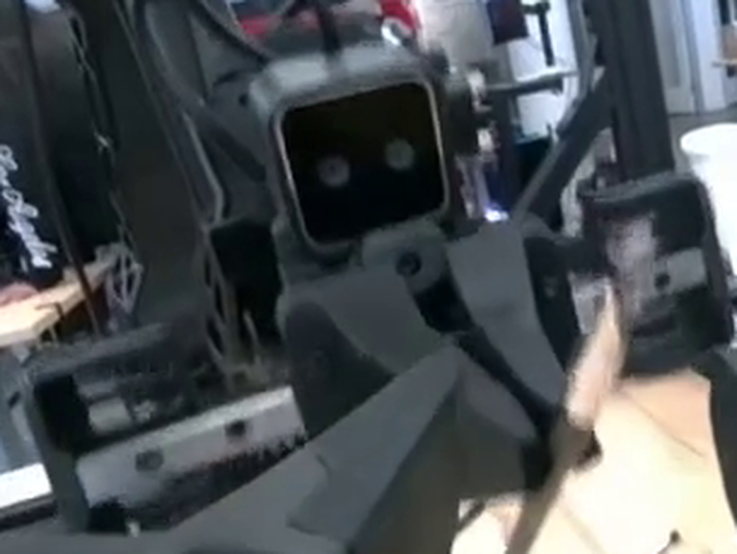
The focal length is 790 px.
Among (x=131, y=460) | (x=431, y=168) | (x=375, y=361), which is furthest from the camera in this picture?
(x=431, y=168)

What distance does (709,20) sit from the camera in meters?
4.006

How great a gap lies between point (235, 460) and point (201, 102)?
133mm

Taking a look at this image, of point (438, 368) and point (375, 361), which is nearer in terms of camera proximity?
point (438, 368)

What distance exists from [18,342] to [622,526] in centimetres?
153.7

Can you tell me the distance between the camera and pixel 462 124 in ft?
0.751

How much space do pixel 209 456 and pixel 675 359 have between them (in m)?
0.131

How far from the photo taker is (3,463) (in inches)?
80.99

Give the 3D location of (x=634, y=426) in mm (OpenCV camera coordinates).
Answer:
(181, 103, 515)

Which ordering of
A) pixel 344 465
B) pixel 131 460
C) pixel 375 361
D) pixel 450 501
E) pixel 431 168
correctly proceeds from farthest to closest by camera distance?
pixel 431 168, pixel 131 460, pixel 375 361, pixel 450 501, pixel 344 465

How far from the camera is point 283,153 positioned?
0.711ft

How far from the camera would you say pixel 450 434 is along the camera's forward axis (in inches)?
3.65

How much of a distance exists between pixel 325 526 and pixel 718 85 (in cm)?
454.2

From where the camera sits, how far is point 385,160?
0.733ft

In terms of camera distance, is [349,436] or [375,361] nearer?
[349,436]

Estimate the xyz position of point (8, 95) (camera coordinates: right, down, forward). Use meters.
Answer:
(-0.798, -0.414, 1.948)

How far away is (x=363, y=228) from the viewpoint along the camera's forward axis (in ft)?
0.743

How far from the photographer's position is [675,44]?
410.1 centimetres

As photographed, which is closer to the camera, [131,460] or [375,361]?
[375,361]

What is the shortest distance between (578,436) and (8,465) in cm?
214.5

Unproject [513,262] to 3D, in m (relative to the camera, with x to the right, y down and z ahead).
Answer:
(0.037, -0.004, 0.197)

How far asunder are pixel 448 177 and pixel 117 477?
0.114 metres

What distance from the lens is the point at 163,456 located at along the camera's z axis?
8.07 inches
